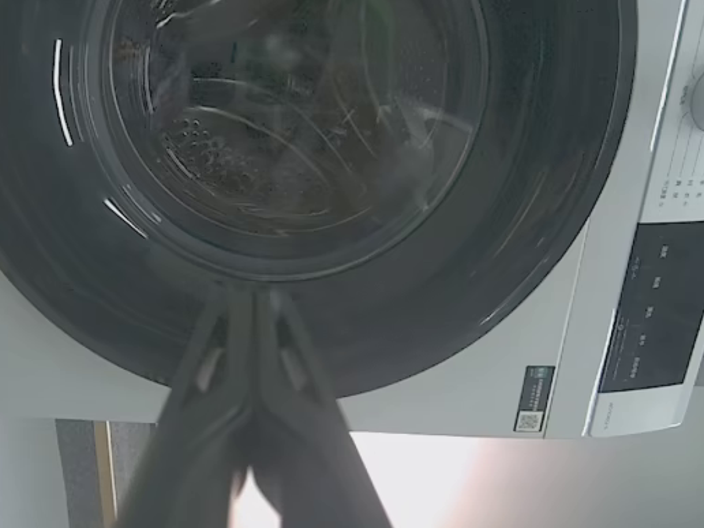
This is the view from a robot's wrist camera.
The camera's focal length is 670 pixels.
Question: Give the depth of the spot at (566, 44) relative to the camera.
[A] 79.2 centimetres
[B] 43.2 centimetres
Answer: B

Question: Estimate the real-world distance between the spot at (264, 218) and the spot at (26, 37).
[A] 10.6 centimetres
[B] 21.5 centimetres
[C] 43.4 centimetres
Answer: B

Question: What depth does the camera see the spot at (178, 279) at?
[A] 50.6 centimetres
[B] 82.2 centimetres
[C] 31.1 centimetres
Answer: A

